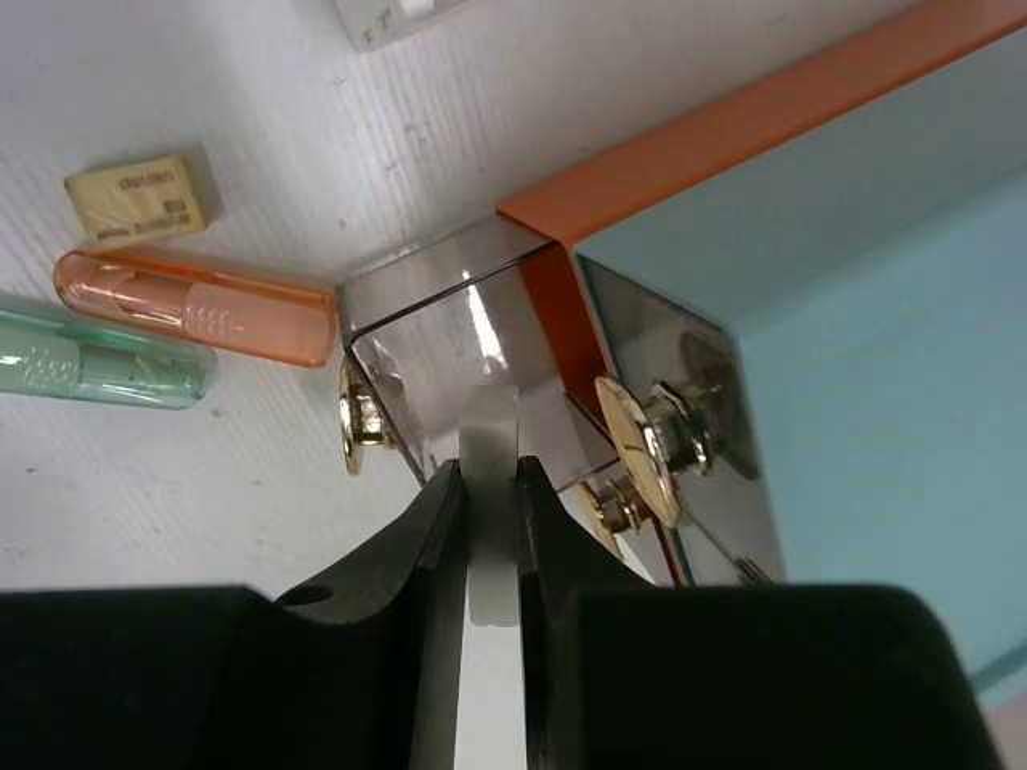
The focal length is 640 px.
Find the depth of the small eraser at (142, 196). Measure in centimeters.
Maybe 18.5 cm.
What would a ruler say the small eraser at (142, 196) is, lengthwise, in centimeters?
It's about 3.3 cm long.
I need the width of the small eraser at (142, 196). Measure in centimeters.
About 2.2 cm, judging by the image.
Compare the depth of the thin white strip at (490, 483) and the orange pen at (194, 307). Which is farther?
The orange pen is the farther one.
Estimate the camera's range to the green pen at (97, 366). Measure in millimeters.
Close to 198 mm.
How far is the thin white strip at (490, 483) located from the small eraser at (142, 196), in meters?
I'd say 0.140 m.
